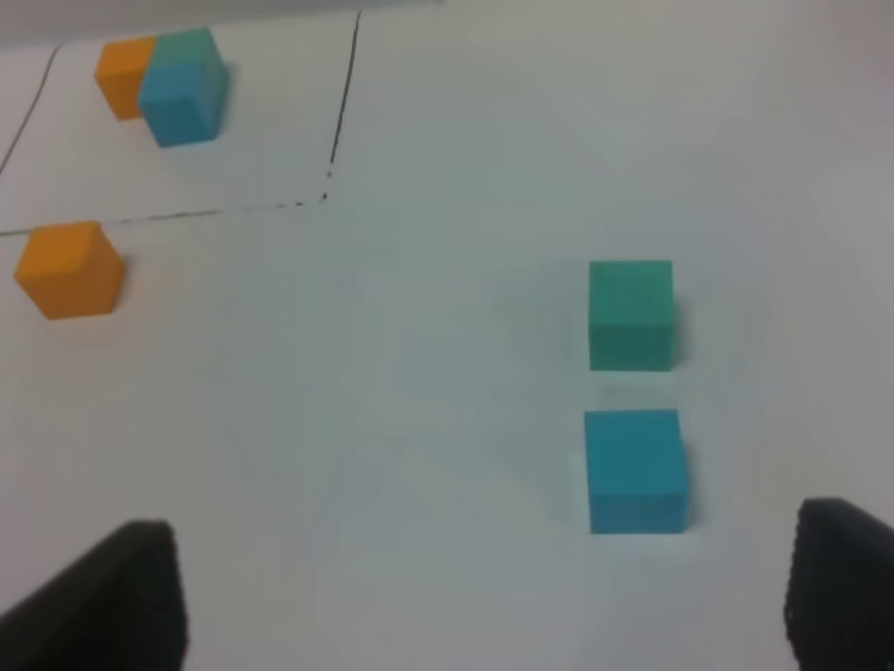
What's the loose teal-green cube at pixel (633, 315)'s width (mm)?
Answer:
The loose teal-green cube at pixel (633, 315): about 41 millimeters.
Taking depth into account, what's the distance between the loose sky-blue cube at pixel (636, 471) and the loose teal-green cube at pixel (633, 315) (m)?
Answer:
~0.085 meters
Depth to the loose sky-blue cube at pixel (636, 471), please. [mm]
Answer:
Close to 352 millimeters.
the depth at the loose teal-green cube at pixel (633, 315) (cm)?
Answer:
The camera is 40.4 centimeters from the loose teal-green cube at pixel (633, 315).
